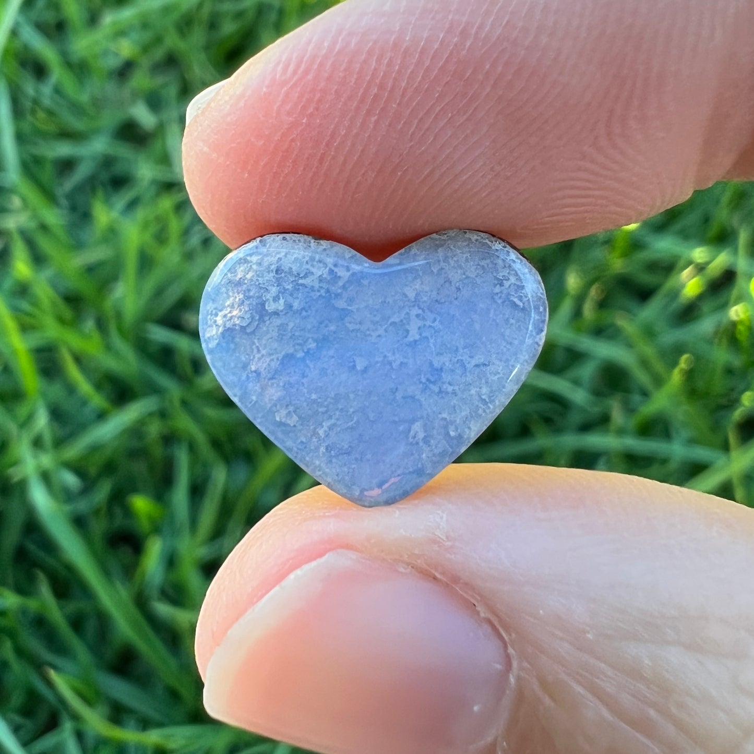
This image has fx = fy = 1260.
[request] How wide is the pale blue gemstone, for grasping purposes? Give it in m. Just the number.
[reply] 0.015
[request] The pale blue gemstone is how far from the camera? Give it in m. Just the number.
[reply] 0.058
